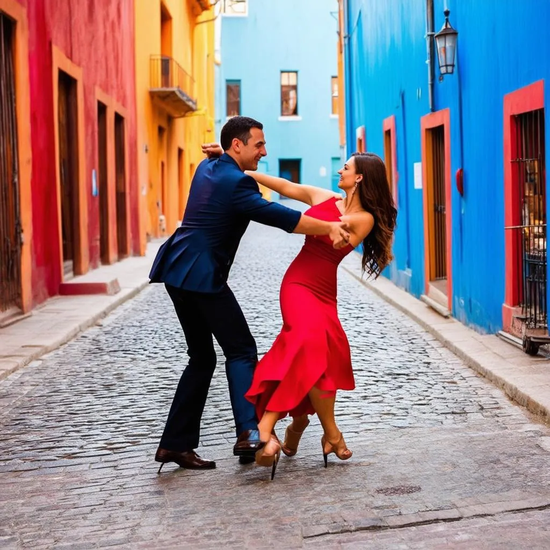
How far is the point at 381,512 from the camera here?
4.38 metres

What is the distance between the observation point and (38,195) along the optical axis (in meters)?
13.1

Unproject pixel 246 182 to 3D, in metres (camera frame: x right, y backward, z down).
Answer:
(-0.14, -4.94, -0.45)

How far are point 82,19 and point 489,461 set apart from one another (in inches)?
534

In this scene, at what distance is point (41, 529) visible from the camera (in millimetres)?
4355

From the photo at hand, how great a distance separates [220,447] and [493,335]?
4456mm

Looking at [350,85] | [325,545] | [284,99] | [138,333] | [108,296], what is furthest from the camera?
[284,99]

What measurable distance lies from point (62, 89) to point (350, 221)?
1193 cm

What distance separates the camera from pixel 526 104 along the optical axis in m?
8.41

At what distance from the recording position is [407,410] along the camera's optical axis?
6.62 m

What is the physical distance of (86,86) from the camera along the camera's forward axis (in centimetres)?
1762

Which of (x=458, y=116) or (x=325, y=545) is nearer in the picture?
(x=325, y=545)

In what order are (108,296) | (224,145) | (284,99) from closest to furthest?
(224,145), (108,296), (284,99)

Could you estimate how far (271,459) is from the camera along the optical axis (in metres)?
4.84

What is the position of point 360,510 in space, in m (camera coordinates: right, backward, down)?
(0.37, -4.41, 1.03)

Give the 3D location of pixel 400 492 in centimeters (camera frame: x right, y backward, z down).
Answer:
(58, -471, 101)

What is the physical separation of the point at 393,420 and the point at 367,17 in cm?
1432

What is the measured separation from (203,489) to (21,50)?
332 inches

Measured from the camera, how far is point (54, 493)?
4.91 m

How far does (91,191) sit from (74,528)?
1385 centimetres

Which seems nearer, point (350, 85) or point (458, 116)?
point (458, 116)

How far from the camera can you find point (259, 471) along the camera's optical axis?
16.9 feet

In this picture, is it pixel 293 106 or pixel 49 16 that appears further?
pixel 293 106
